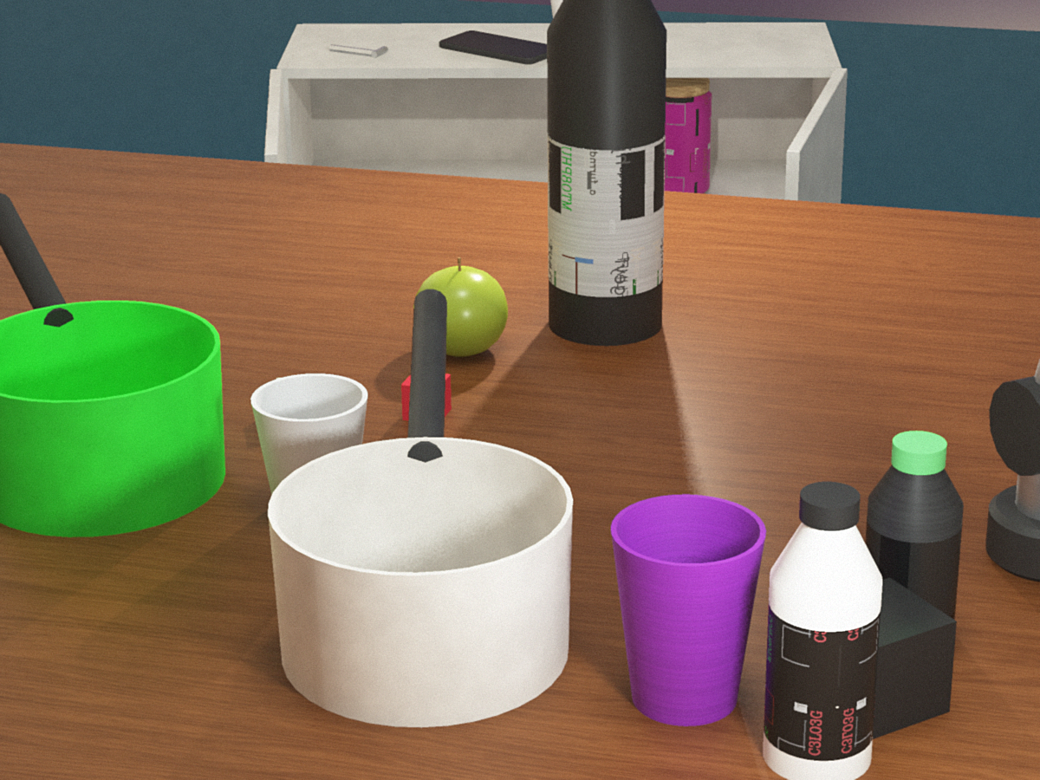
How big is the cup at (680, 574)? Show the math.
Physical size ≈ 12.4 cm
Opposite edges: (656, 720), (694, 495)
Apparent size = √((694 − 656)² + (720 − 495)²) = 228 px
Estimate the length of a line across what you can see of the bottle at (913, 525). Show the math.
Physical size ≈ 9.0 cm
Opposite edges: (909, 590), (920, 430)
Apparent size = √((920 − 909)² + (590 − 430)²) = 160 px
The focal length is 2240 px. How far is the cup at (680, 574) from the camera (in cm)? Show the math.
Distance from the camera = focal length × physical size / apparent size = 2240 × 12.4 / 228 = 121.8 cm
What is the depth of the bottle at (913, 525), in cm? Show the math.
Distance from the camera = focal length × physical size / apparent size = 2240 × 9.0 / 160 = 126.0 cm
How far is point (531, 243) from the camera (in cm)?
190.6
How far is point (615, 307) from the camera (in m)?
1.686
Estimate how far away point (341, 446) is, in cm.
140.9
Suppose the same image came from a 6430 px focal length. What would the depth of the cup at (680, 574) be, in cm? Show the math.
Distance from the camera = focal length × physical size / apparent size = 6430 × 12.4 / 228 = 349.7 cm
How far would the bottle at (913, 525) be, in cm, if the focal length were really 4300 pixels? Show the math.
Distance from the camera = focal length × physical size / apparent size = 4300 × 9.0 / 160 = 241.9 cm
